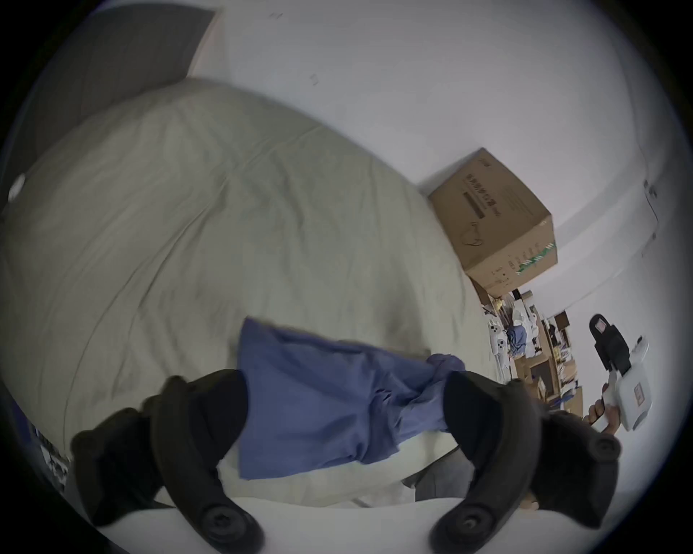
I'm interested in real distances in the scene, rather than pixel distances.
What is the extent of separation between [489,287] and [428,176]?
0.744m

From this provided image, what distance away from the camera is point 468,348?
518 mm

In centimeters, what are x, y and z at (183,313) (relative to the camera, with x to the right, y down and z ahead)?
(-17.2, 3.7, 17.0)

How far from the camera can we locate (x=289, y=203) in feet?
1.163

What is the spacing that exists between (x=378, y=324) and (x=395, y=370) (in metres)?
0.084

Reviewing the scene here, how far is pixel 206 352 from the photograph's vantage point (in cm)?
16.8

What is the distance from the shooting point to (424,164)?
101.1 cm

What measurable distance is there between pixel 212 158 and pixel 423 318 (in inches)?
21.62

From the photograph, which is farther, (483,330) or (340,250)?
(483,330)

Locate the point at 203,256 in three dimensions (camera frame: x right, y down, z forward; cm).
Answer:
(-17.7, -2.7, 21.4)

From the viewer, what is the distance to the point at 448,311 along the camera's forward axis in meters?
0.536

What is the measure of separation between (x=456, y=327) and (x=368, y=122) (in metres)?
0.969

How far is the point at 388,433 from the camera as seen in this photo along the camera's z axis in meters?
0.214

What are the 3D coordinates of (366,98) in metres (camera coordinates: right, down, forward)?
(0.093, -0.831, 0.709)

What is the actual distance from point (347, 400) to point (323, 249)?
0.789 ft

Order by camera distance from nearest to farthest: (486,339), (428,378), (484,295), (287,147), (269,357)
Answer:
1. (269,357)
2. (428,378)
3. (287,147)
4. (486,339)
5. (484,295)

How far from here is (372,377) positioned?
0.861ft

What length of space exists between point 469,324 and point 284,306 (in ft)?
2.003

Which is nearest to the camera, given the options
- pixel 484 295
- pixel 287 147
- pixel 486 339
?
pixel 287 147

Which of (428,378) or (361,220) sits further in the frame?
(361,220)

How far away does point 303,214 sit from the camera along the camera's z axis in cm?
36.2

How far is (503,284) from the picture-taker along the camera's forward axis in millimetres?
949

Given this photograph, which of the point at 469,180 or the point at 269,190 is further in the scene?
the point at 469,180
